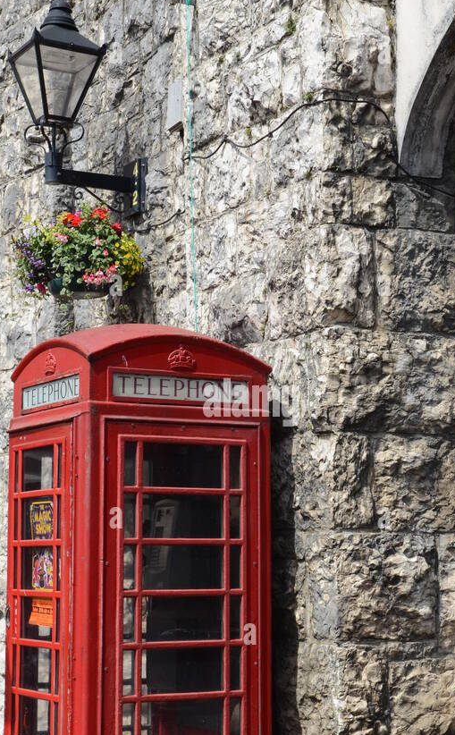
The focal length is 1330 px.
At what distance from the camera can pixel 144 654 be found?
17.0ft

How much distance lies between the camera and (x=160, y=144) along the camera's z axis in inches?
282

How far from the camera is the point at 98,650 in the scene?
200 inches

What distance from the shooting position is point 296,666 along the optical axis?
5603 millimetres

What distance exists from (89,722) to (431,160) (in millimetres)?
2737

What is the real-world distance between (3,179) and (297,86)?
143 inches

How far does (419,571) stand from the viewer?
5528mm

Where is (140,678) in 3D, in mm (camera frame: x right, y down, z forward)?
(-339, 1211, 5141)

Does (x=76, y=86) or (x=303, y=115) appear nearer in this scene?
(x=303, y=115)

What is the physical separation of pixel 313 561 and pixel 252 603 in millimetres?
321

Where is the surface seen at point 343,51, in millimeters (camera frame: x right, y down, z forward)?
(492, -1334, 5707)

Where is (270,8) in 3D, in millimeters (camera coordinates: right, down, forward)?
(194, -1613, 6093)

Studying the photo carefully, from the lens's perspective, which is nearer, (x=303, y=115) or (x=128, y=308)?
(x=303, y=115)

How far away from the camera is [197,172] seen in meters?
6.69

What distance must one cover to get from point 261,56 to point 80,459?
2.13 metres

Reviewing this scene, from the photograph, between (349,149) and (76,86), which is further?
(76,86)

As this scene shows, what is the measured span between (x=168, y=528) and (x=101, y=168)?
319cm

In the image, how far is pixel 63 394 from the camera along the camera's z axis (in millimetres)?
5469

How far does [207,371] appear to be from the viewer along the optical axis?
18.0ft

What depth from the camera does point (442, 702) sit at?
5.48 m

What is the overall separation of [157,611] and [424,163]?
221 centimetres
